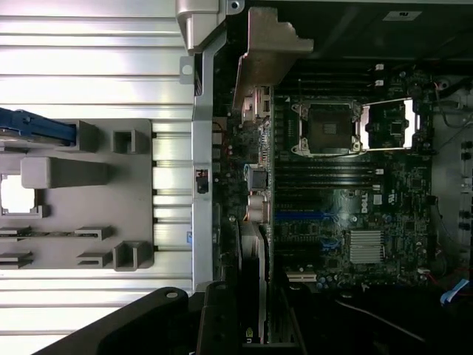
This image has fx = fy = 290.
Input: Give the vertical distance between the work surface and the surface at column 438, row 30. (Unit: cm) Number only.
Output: 8.3
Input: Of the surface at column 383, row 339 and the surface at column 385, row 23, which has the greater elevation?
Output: surface at column 383, row 339
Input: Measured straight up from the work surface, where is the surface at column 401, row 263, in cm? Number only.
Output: 0.0
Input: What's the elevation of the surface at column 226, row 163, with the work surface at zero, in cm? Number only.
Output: 1.6
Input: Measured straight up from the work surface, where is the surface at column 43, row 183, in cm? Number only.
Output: 14.5
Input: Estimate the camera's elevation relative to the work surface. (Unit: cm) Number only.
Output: 40.0
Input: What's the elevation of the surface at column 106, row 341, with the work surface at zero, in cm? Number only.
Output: 32.7
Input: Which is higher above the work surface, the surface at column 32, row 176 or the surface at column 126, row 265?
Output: surface at column 32, row 176
